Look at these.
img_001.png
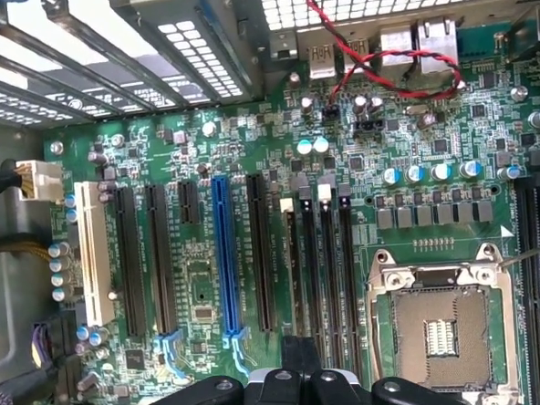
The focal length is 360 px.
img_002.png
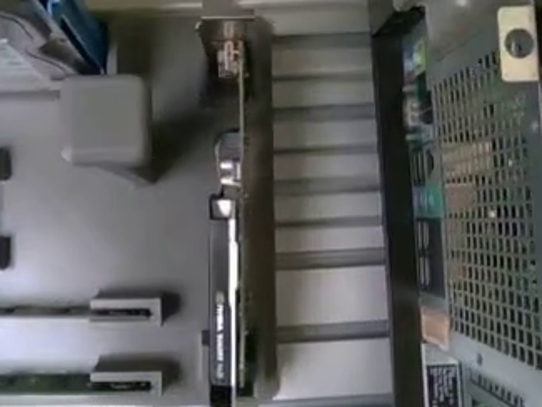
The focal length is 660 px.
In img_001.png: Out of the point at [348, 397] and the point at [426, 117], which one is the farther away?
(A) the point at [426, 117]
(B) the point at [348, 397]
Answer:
(A)
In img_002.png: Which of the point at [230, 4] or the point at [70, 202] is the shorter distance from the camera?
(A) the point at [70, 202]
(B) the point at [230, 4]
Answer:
(B)
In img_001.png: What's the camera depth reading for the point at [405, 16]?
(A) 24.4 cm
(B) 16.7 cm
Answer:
(B)
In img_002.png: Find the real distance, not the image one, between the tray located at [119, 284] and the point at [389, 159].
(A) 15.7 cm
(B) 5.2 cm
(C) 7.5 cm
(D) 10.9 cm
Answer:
(A)
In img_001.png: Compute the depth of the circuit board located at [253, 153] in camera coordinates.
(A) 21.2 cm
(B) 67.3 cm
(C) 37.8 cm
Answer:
(A)
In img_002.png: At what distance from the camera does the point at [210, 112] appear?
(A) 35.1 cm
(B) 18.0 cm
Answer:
(A)
